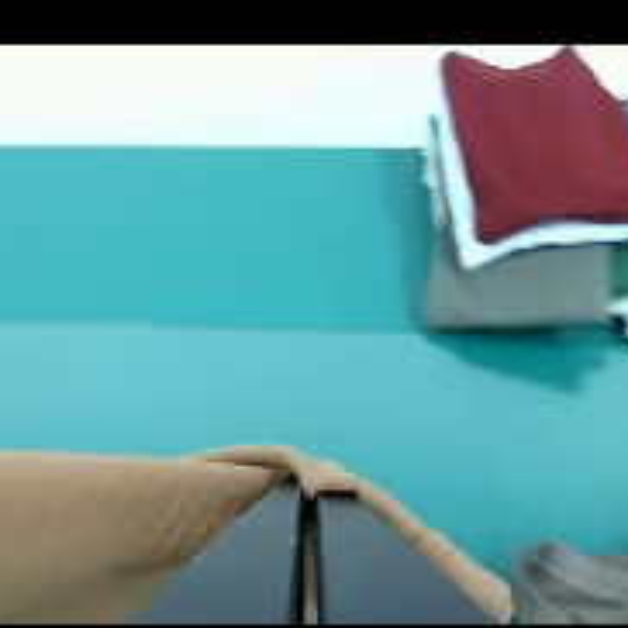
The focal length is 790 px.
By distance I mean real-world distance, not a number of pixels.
how far away is the spot at pixel 143,446 from the spot at pixel 567,288 roughly 0.451 meters
Can you estimate how far the spot at pixel 350,519 is from the spot at pixel 250,595? roughly 0.042 meters
I want to know how far the spot at pixel 350,519 is from the camera. roughly 0.148 meters
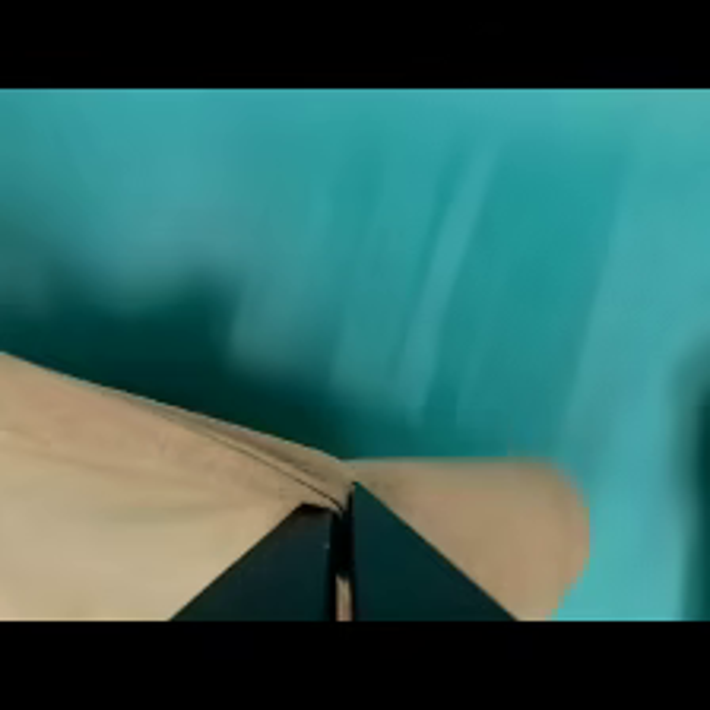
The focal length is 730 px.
I want to know how far the spot at pixel 410,562 is from the camera. roughly 0.125 meters
